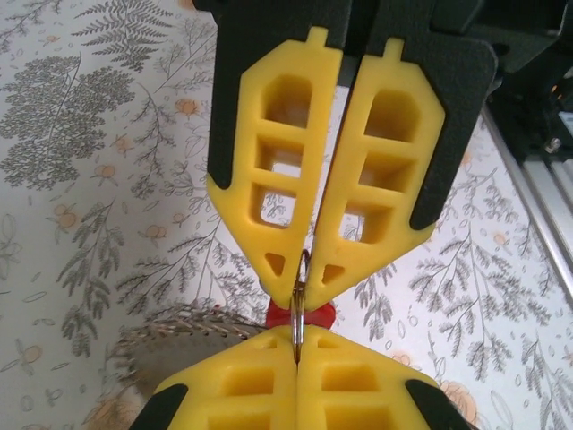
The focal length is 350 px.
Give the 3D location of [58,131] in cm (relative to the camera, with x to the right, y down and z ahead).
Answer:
(-19.1, -7.0, 28.5)

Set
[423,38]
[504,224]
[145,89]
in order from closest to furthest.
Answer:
[423,38], [504,224], [145,89]

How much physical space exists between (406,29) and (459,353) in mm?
227

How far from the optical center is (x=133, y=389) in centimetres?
19.8

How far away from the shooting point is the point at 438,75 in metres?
0.071

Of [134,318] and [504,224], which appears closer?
[134,318]

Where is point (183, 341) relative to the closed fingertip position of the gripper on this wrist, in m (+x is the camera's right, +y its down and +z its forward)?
(-0.066, 0.043, 0.119)

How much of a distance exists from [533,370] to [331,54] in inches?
10.30

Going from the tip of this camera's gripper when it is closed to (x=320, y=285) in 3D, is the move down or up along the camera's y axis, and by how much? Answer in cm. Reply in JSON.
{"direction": "up", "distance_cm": 1.7}

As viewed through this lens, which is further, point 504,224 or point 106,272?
point 504,224

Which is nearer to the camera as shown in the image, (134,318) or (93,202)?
(134,318)

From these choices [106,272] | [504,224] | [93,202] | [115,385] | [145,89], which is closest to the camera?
[115,385]

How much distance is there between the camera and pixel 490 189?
12.25 inches

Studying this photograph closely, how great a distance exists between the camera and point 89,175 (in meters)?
0.267

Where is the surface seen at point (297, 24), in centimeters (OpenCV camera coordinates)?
(0.2, -4.0, 7.2)

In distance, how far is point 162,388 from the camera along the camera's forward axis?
2.48 inches

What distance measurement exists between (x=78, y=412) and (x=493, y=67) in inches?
9.49

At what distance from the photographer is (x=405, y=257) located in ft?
0.866

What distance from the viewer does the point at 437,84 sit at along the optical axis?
0.072m

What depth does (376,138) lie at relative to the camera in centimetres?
7.5

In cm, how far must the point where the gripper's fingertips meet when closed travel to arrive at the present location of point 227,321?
14.0

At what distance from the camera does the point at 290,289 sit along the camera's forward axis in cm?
8.7

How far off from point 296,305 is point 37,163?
10.78 inches

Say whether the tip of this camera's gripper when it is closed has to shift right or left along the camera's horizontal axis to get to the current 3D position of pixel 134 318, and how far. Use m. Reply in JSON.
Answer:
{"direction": "left", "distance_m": 0.099}

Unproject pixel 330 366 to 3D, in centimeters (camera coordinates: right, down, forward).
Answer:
(0.8, 3.1, 7.0)

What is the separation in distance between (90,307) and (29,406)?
5.7 centimetres

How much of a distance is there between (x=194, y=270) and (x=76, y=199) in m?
0.106
